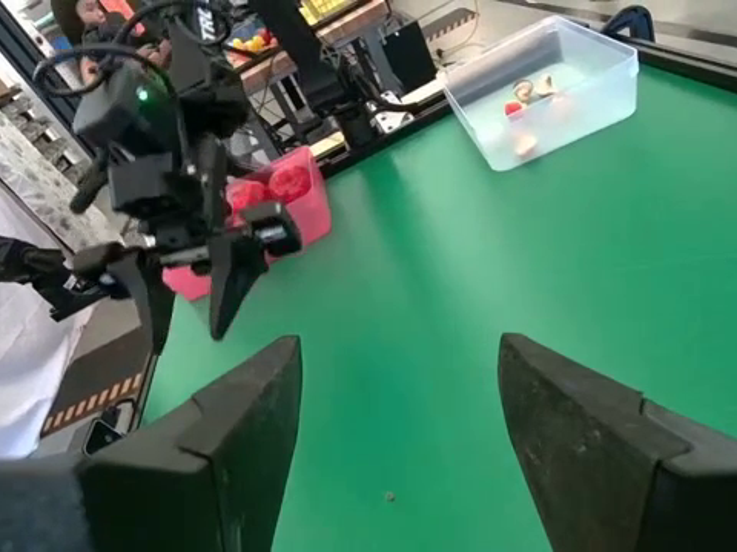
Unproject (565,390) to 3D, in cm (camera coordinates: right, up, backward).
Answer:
(3.1, -1.8, -8.0)

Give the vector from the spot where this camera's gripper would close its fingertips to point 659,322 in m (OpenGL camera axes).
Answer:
(0.204, -0.016, -0.261)

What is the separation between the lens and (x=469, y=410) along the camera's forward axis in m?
0.385

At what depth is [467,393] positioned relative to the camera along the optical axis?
39.7 centimetres

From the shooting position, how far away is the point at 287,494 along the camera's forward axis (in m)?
0.398

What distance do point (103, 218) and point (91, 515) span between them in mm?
4099

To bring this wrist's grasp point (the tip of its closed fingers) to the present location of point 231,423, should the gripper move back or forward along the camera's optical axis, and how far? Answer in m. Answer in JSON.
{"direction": "back", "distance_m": 0.043}

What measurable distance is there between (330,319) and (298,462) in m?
0.167

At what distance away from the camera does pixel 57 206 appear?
3268mm

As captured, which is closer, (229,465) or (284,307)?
(229,465)

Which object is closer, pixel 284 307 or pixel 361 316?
pixel 361 316

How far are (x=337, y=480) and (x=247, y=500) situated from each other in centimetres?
34.2

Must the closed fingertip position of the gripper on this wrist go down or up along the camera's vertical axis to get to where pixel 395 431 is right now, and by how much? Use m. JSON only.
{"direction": "down", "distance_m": 0.105}

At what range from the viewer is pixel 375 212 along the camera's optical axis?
0.675m

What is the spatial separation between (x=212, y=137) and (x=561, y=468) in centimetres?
45.6

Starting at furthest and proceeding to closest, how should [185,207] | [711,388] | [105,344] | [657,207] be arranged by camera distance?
1. [105,344]
2. [657,207]
3. [185,207]
4. [711,388]

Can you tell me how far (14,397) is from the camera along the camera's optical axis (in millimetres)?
2340

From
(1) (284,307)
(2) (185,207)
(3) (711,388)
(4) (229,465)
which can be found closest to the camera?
(4) (229,465)

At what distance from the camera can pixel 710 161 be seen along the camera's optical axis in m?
0.472

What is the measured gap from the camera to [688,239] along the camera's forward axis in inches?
16.35

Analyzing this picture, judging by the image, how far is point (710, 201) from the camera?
437 millimetres

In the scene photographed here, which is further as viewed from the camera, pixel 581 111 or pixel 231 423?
pixel 581 111

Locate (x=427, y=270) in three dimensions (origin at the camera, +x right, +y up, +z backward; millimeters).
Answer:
(62, 6, -535)

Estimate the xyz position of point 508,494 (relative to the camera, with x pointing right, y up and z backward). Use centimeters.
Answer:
(9.0, -14.1, -32.6)

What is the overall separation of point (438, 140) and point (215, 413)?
0.731 metres

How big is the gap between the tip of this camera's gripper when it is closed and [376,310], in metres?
0.413

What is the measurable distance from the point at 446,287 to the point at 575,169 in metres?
0.204
